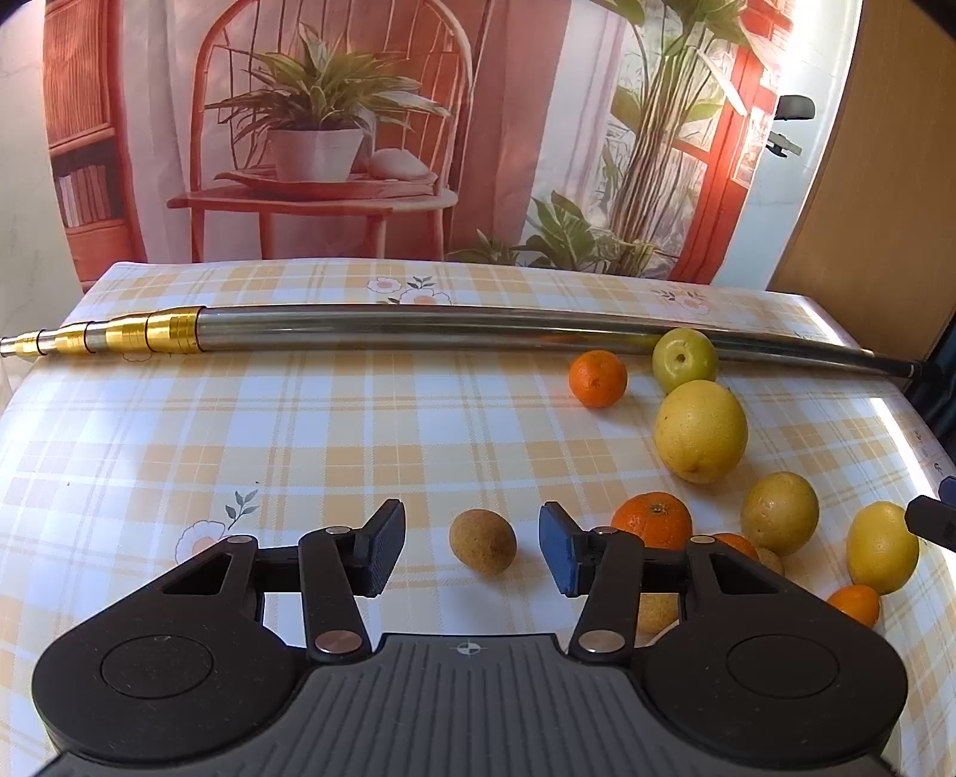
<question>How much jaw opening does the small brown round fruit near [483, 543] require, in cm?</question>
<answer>3.0</answer>
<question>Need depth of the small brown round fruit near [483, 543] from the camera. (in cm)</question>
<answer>17.4</answer>
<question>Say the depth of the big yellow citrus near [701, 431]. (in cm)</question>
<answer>20.7</answer>
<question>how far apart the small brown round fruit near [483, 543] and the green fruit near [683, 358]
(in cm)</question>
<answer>18.2</answer>
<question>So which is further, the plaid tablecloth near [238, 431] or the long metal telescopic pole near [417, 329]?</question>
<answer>long metal telescopic pole</answer>
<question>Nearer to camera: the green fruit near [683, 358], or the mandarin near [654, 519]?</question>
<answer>mandarin</answer>
